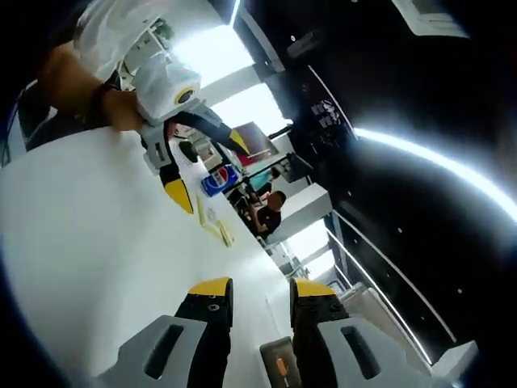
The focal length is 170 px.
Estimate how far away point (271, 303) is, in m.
0.472
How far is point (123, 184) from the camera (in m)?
0.167
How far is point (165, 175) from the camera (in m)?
0.177
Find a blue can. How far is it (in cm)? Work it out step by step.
Location: (224, 175)
Edges: (214, 172), (225, 189)
Size in the image = √((225 - 214)² + (189 - 172)²) = 20 px
True size ≈ 6.1 cm
Distance = focal length · true size / size in the image = 170 · 6.1 / 20 = 51.9 cm
